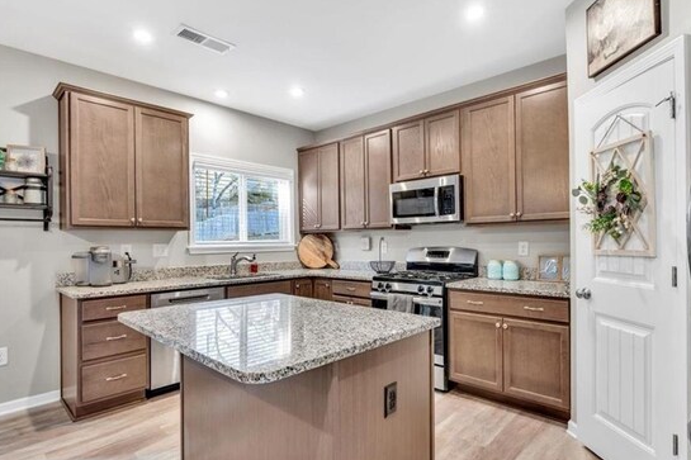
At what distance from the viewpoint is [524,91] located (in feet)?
9.86

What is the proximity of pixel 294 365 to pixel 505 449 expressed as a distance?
1882 mm

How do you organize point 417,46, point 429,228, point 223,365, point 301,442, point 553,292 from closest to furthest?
point 223,365, point 301,442, point 553,292, point 417,46, point 429,228

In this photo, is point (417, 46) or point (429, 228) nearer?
point (417, 46)

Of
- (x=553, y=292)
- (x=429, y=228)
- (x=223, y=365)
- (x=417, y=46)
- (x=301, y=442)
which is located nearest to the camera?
(x=223, y=365)

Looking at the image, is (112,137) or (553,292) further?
(112,137)

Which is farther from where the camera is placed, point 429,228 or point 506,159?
point 429,228

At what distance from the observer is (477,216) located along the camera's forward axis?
331 centimetres

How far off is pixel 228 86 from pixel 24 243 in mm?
2134

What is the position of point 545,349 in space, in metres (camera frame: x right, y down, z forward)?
(1.38, 0.82, 2.55)

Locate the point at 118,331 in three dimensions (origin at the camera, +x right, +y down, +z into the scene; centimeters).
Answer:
(-170, 77, 294)

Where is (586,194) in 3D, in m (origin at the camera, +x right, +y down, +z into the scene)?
(1.39, -0.20, 2.17)

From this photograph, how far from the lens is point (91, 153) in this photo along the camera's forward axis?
3.14m

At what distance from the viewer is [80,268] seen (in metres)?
3.19

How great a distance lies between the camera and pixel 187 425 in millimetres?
1964

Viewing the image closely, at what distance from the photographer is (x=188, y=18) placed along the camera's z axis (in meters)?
2.68

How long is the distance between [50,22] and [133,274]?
78.1 inches

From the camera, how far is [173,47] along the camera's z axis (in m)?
3.05

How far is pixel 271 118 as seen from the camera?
476cm

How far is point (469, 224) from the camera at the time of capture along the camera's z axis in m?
3.49

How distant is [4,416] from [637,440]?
4123mm

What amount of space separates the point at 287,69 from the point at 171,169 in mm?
1368

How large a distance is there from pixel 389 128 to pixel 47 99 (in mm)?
2946
